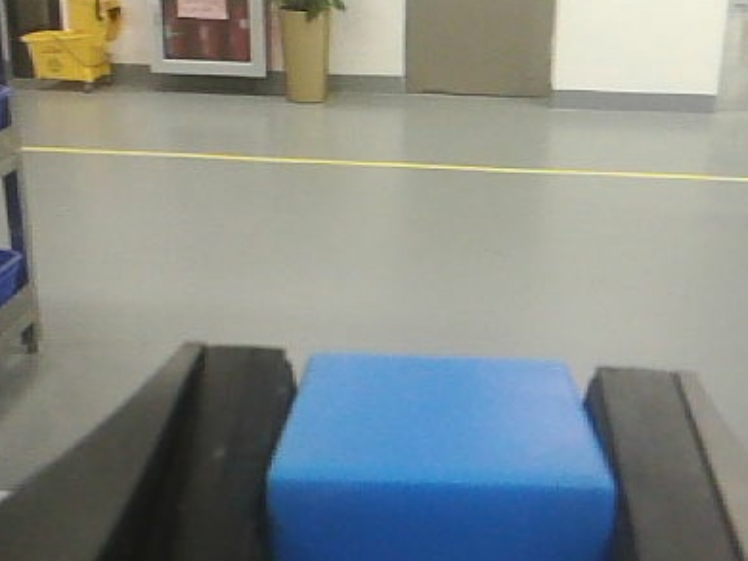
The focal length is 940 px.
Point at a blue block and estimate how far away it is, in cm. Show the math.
Position in the image: (444, 494)
Endpoints: (274, 538), (609, 538)
Size in the image = 609 − 274 = 335 px
True size ≈ 3.1 cm
Depth = focal length × true size ÷ size in the image = 940 × 3.1 ÷ 335 = 8.7 cm
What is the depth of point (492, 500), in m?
0.086
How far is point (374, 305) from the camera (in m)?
2.652
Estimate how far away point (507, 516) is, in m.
0.086
